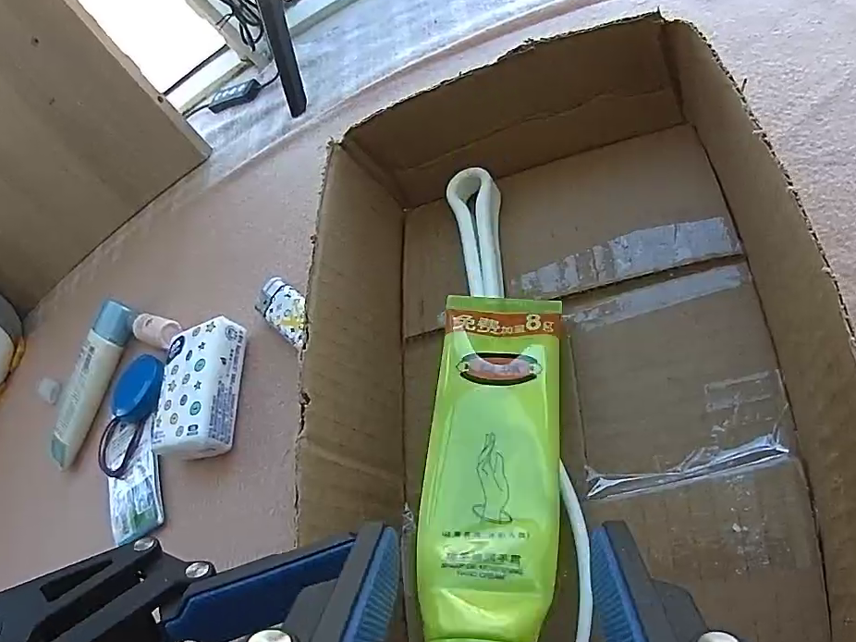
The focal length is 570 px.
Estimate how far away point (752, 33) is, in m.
0.250
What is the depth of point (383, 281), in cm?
26.0
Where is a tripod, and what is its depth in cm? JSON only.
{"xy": [270, 8], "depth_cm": 34.0}
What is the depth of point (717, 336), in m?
0.204
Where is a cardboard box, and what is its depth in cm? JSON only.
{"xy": [651, 204], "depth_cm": 23.3}
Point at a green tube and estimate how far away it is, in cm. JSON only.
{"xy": [491, 500], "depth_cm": 18.0}
